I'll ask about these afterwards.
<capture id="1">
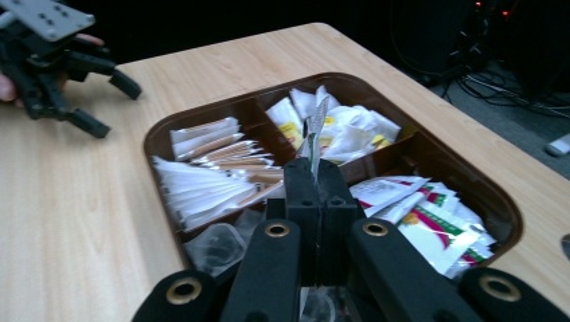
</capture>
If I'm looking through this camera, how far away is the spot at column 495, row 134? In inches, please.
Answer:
15.4 inches
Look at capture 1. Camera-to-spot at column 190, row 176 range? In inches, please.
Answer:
9.8 inches
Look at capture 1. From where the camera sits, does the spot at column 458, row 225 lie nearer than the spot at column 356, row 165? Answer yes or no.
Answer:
Yes
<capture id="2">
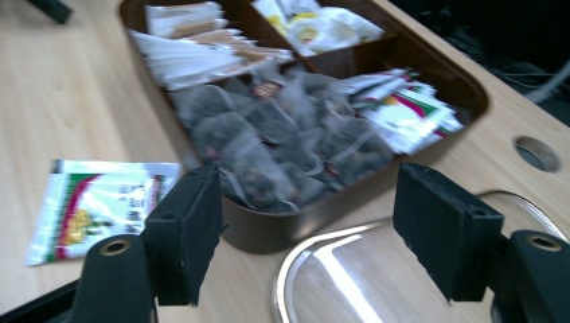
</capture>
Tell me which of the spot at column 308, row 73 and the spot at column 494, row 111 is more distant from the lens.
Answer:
The spot at column 494, row 111
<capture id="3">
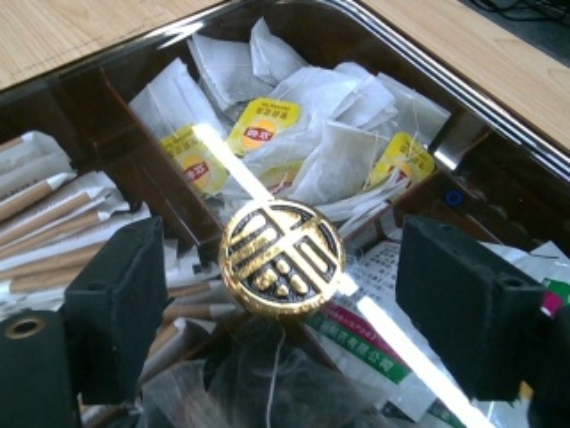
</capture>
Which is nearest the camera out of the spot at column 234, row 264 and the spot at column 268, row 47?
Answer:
The spot at column 234, row 264
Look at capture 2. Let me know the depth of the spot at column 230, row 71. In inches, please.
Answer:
9.0 inches
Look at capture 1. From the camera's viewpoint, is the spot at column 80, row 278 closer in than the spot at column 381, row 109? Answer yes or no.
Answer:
Yes
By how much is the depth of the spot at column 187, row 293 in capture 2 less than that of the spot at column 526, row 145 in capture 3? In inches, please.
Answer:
4.0 inches
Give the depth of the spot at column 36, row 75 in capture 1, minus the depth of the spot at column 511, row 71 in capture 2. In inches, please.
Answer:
-54.1 inches
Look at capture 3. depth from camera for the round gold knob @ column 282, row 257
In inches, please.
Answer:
4.8 inches
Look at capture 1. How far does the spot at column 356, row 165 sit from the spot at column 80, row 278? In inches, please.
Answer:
10.2 inches
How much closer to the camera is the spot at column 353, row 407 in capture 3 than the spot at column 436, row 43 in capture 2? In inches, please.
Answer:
12.2 inches
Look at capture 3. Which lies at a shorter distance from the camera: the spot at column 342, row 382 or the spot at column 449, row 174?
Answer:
The spot at column 342, row 382
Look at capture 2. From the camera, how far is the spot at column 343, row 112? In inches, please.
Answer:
8.6 inches
